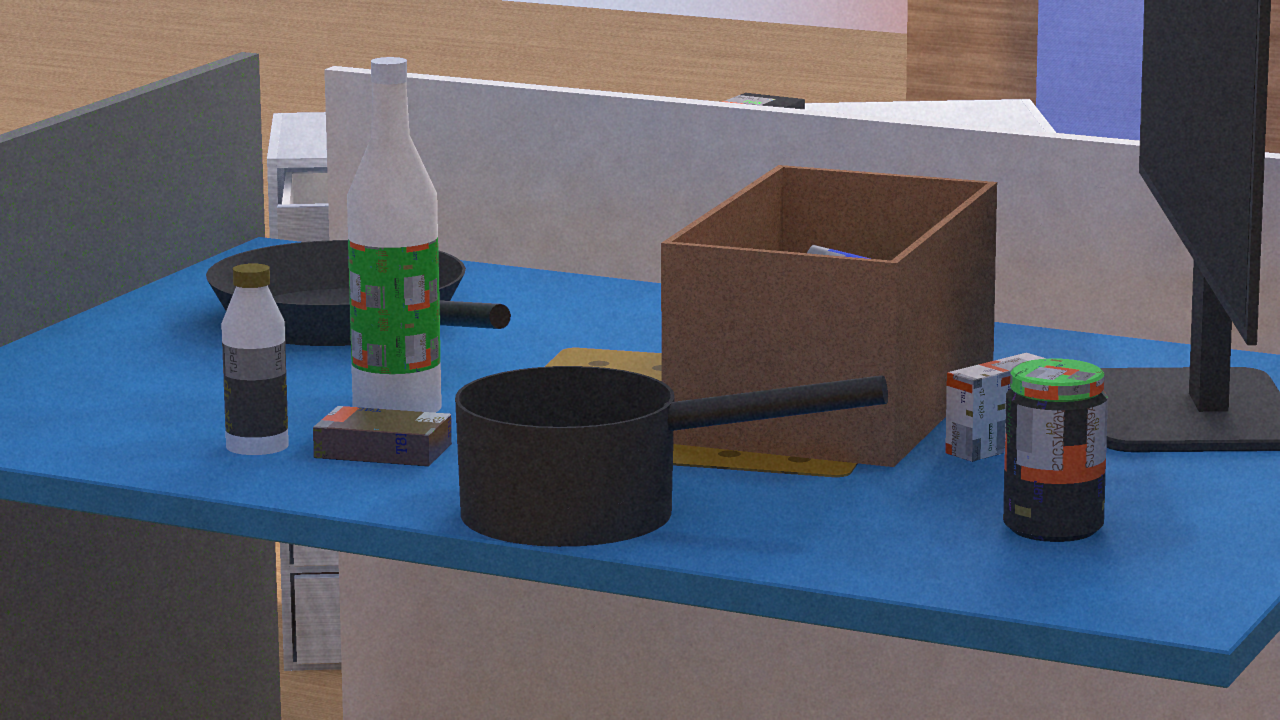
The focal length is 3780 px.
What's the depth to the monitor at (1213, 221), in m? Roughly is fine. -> 3.0m
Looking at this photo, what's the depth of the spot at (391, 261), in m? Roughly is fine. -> 3.2m
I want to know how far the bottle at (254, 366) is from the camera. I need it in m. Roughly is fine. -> 3.1m
